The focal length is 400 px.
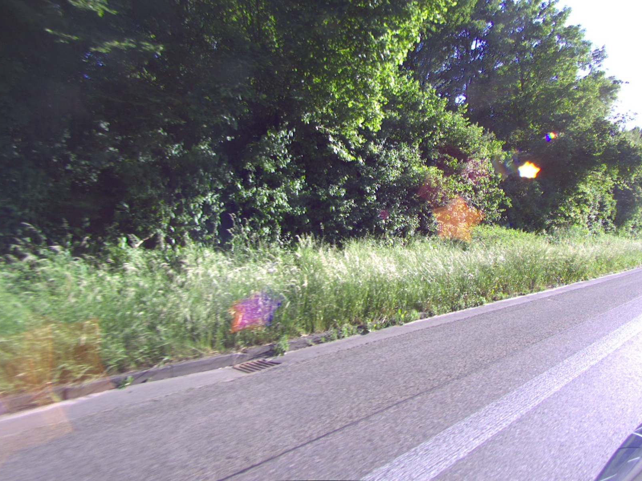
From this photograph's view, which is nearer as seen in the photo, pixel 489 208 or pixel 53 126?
pixel 53 126

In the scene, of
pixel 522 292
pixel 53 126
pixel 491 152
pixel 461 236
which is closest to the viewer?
pixel 53 126

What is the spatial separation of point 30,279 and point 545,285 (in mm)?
12865

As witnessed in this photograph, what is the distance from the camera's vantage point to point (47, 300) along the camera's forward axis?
5524 mm

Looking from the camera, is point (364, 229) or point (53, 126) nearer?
point (53, 126)

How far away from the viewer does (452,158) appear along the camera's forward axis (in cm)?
1711

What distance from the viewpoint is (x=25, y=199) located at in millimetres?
6938

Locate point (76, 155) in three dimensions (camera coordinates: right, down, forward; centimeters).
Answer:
(-501, -168, 820)

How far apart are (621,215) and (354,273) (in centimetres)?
4385

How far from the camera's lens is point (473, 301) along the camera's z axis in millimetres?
9081

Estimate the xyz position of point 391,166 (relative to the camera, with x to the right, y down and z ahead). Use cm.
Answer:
(214, -218, 1210)

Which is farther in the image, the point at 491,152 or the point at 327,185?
the point at 491,152

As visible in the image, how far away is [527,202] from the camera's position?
20445mm

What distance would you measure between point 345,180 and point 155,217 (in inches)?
225

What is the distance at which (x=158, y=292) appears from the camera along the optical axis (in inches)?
255

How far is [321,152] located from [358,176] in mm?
1337

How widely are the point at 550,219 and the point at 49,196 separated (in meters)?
24.6

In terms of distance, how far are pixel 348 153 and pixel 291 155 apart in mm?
1636

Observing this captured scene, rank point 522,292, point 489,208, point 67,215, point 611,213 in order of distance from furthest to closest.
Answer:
point 611,213
point 489,208
point 522,292
point 67,215

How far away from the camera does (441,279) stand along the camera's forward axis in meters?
8.91

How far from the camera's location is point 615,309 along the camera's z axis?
8.45m

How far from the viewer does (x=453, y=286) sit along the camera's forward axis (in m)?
8.74

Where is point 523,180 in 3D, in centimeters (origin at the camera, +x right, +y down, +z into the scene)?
(1096, -313, 2138)
